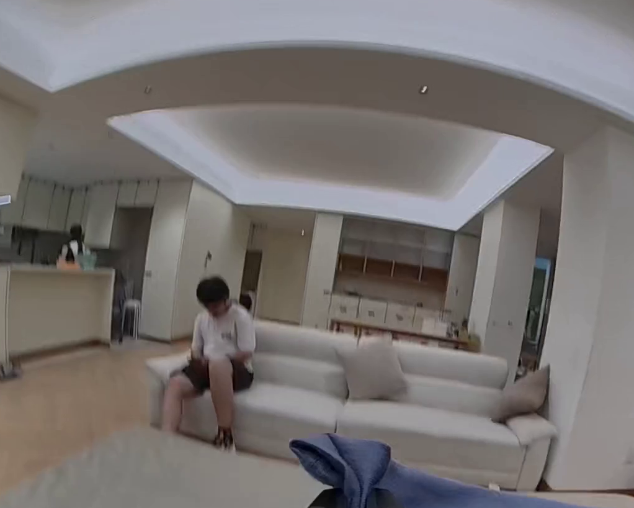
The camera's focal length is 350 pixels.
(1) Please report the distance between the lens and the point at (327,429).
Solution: 6.1 ft
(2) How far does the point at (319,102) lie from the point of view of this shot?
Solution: 8.2 ft
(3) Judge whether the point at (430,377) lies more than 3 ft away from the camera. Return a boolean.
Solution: true
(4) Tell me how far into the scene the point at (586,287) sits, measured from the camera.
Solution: 5.5 ft
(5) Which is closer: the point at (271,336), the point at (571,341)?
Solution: the point at (571,341)
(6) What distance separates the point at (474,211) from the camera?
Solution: 15.0 ft
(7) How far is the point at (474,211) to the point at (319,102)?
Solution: 9.9 ft
